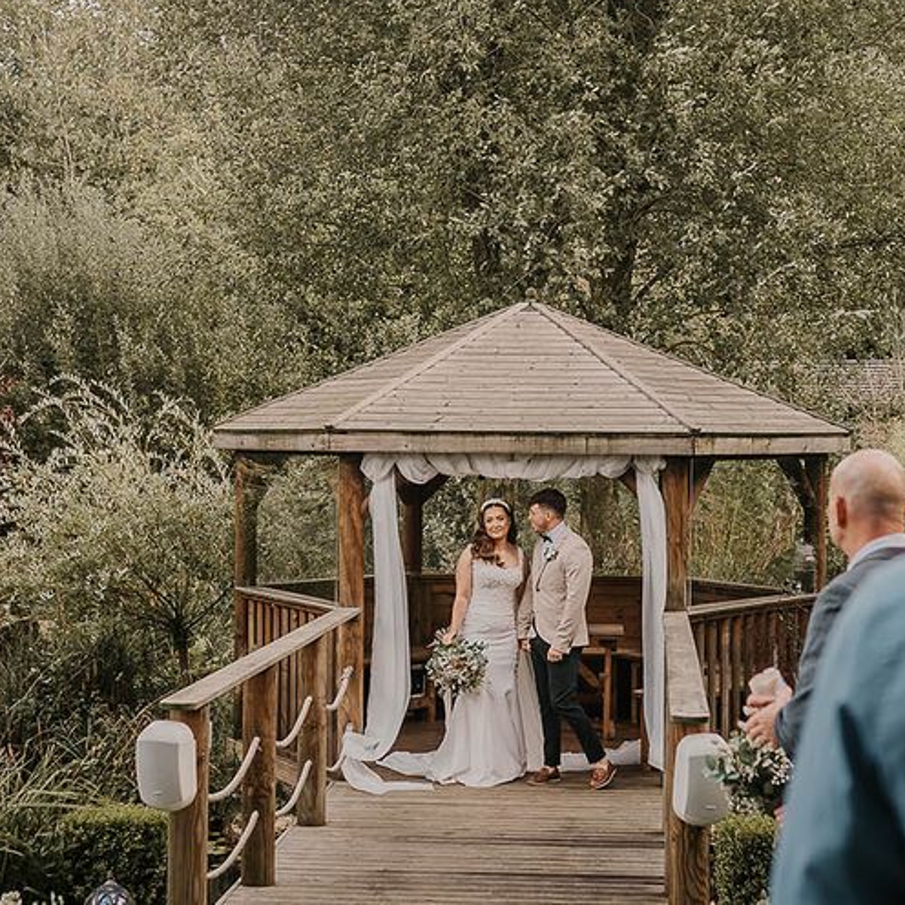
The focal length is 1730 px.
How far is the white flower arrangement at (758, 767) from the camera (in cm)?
610.5
